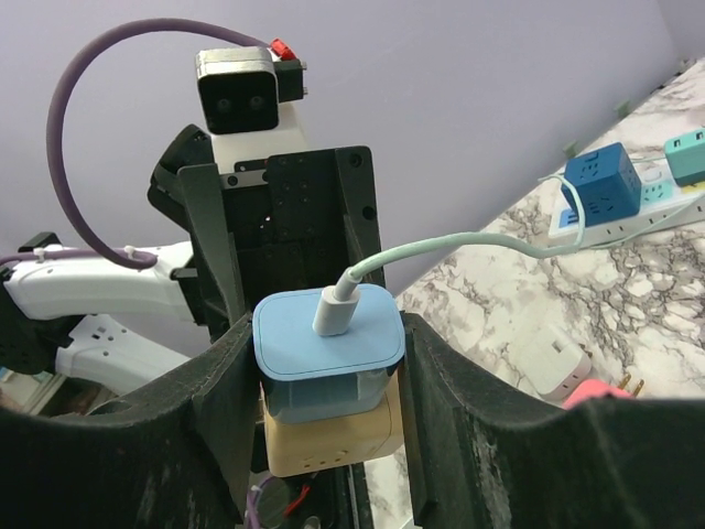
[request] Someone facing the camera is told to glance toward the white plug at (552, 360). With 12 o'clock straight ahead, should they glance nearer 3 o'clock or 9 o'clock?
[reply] 9 o'clock
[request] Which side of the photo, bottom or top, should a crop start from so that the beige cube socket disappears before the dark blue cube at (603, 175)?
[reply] bottom
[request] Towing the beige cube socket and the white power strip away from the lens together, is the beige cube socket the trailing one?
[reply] yes
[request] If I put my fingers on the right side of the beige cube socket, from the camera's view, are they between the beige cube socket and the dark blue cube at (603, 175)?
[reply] yes
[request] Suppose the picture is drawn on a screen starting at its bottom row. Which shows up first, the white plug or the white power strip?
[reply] the white plug
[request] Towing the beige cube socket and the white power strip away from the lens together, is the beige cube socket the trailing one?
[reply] yes
